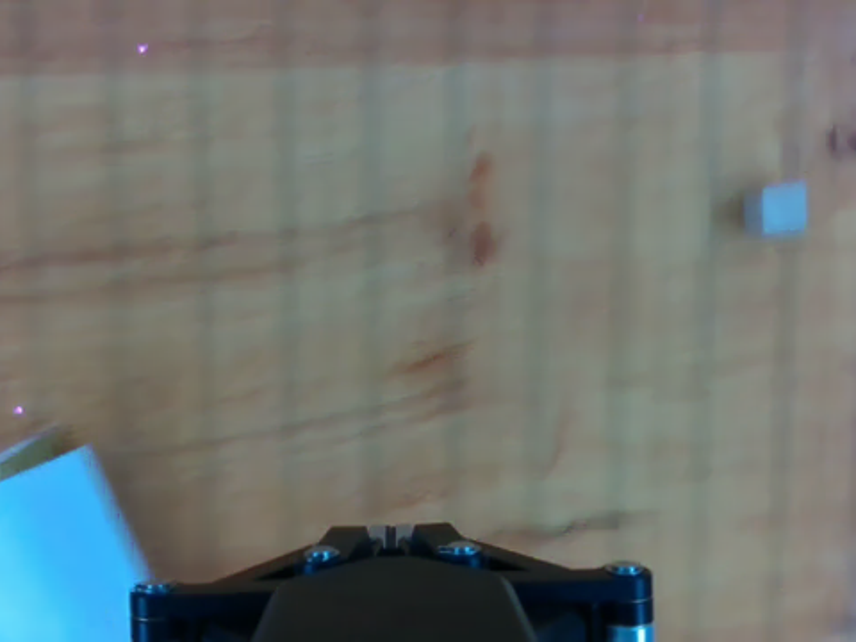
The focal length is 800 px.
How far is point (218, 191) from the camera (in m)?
0.383
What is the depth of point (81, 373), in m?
0.390
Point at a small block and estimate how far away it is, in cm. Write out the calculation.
Pixel: (776, 204)
Edge pixels: (775, 186), (775, 236)
Size in pixels = 236 − 186 = 50 px
True size ≈ 2.3 cm
Depth = focal length × true size ÷ size in pixels = 800 × 2.3 ÷ 50 = 36.8 cm
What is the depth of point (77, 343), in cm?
38.8
